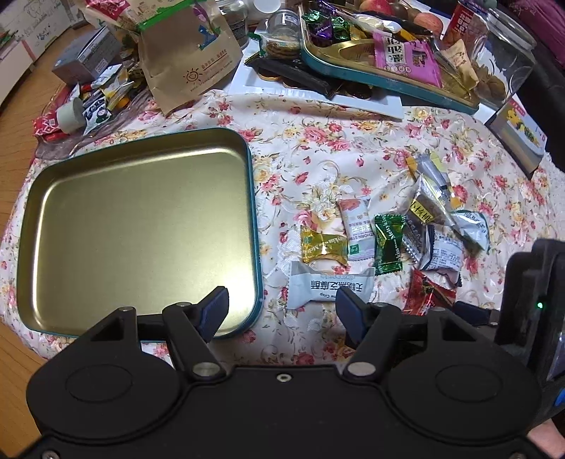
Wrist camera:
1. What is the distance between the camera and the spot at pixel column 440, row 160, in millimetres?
284mm.
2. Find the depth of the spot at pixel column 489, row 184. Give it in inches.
11.3in.
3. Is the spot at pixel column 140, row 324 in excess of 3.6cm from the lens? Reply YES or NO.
YES.
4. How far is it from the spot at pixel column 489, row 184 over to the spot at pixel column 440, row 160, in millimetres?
95mm.
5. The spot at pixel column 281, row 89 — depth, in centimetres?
30.0cm.
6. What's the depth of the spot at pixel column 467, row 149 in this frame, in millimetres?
300mm.
